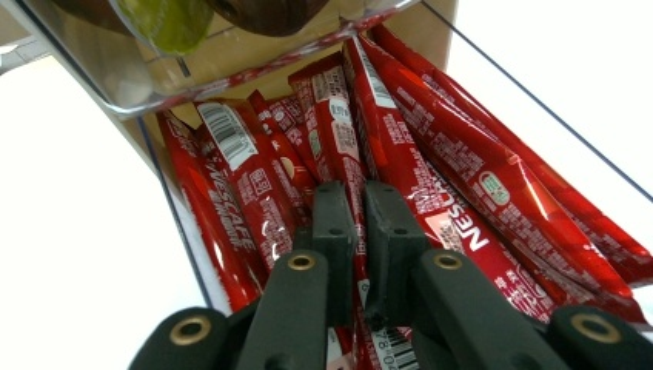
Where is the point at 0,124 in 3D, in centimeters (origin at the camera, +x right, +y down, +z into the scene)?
(-28.6, -5.4, 29.1)

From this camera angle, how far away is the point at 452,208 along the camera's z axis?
98mm

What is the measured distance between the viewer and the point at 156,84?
9.1 cm

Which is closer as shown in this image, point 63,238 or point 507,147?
point 507,147

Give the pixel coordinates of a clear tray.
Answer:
(538, 116)

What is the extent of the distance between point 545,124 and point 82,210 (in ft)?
0.970

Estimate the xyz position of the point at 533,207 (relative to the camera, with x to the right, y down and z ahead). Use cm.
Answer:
(5.2, 0.6, 8.4)

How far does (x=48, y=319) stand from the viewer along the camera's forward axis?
0.173 m

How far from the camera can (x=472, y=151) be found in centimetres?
9.3

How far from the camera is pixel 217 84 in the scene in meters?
0.089

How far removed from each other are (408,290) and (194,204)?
5.9 centimetres

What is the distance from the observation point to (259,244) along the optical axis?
9.0 cm

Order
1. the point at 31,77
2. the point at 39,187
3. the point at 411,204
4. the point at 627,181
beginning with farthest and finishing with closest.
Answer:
1. the point at 31,77
2. the point at 39,187
3. the point at 627,181
4. the point at 411,204

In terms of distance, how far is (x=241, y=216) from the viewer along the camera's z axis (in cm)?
9.5

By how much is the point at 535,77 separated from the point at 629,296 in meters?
0.193

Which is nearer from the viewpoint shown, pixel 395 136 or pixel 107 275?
pixel 395 136

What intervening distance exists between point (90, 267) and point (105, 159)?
0.089 meters

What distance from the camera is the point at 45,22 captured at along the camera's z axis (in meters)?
0.073
